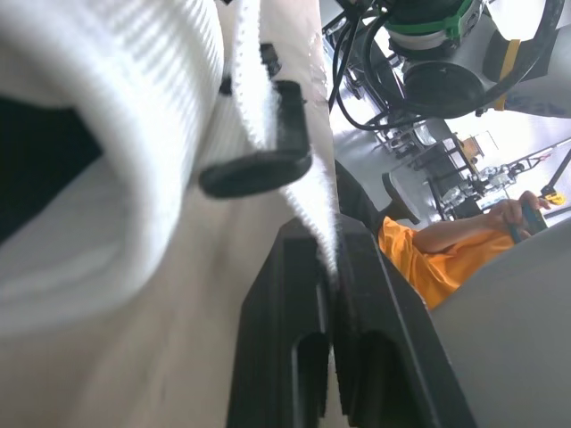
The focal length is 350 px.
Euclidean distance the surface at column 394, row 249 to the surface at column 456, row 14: 88.7 cm
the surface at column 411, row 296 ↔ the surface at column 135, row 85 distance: 5.7 cm
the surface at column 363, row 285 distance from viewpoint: 6.2 cm
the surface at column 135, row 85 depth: 5.2 cm
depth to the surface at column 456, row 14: 23.0 cm
